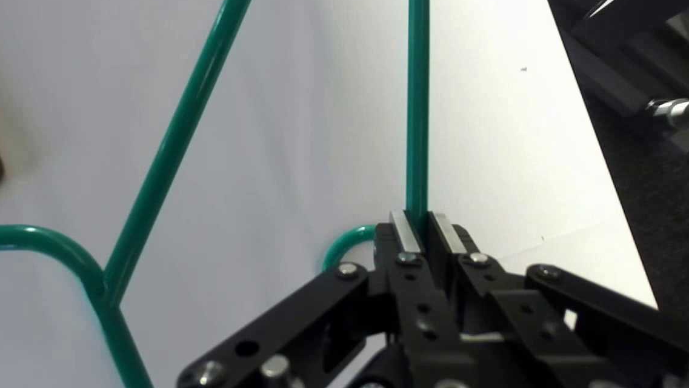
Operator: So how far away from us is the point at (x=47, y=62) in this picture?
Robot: 25.8 cm.
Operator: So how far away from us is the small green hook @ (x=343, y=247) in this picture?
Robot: 24.4 cm.
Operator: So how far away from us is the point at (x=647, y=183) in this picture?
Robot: 94.2 cm.
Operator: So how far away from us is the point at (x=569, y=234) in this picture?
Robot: 23.6 cm.
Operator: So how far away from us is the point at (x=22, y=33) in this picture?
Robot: 25.9 cm.
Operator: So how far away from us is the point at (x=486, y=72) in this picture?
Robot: 23.6 cm.
